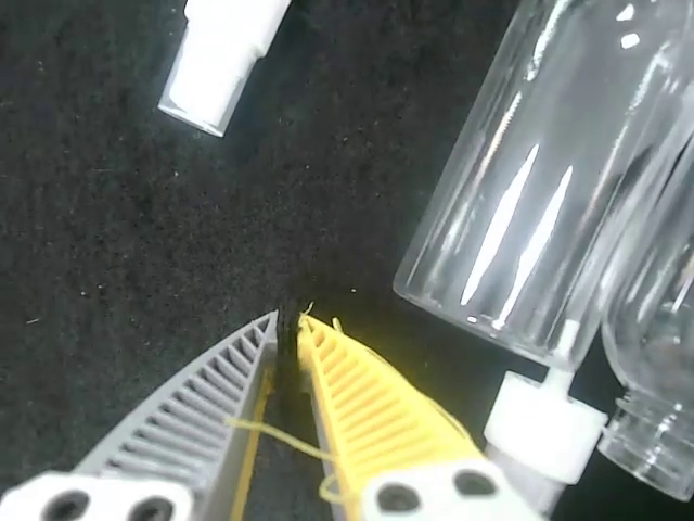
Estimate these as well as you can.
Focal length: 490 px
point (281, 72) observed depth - 14 centimeters.
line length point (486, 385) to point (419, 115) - 7 centimeters.
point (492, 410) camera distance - 12 centimeters.
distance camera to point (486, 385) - 13 centimeters.
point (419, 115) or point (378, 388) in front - Point (378, 388).
